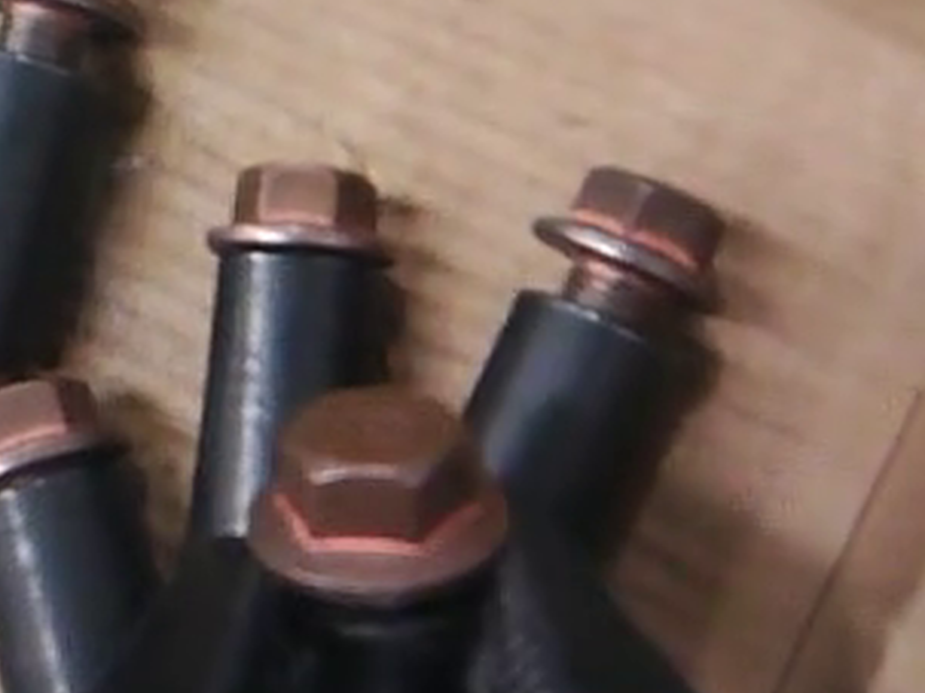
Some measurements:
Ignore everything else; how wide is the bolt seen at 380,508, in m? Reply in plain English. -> Width-wise, the bolt seen at 380,508 comes in at 0.017 metres.
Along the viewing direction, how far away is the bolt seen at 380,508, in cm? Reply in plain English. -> The range from the camera to the bolt seen at 380,508 is 10.5 centimetres.
